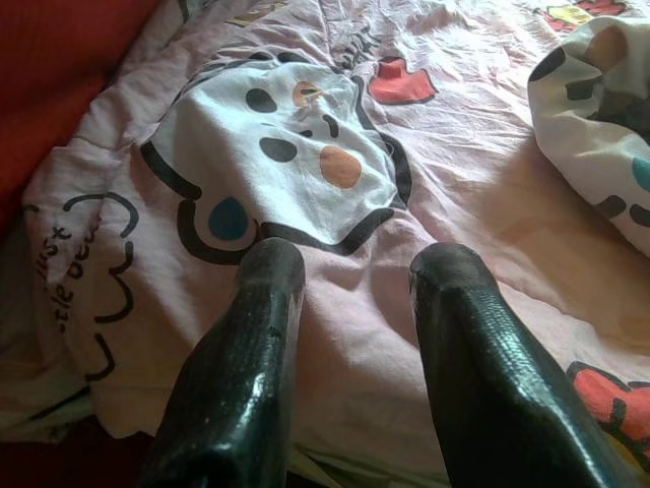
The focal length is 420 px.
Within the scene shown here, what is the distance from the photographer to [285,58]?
308mm

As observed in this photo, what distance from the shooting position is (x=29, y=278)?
11.16 inches

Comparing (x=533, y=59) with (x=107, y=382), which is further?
(x=533, y=59)

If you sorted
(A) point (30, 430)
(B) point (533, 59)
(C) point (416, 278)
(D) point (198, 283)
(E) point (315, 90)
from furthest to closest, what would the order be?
(B) point (533, 59)
(A) point (30, 430)
(E) point (315, 90)
(D) point (198, 283)
(C) point (416, 278)

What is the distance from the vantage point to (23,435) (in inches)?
13.04

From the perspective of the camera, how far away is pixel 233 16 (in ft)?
1.36

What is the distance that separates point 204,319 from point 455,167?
179 mm

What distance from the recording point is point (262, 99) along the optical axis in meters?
0.27

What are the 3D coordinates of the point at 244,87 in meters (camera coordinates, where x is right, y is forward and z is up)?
(-0.052, 0.266, 0.103)

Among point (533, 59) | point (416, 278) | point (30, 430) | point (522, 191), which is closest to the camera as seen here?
point (416, 278)

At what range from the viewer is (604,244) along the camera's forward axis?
0.709 feet

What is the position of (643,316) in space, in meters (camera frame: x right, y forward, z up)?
(0.151, 0.190, -0.034)

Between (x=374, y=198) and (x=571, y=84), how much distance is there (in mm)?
129

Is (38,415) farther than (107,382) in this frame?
Yes

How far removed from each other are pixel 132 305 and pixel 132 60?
274 mm

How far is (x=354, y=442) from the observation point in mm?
212

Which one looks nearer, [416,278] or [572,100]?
[416,278]

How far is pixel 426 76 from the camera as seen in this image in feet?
1.09

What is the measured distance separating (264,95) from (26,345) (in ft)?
0.79

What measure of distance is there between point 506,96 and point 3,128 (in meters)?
0.35

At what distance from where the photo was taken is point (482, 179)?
0.830 ft

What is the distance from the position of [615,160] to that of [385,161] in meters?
0.12

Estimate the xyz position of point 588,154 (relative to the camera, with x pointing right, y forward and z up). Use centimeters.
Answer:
(13.8, 20.9, 4.7)
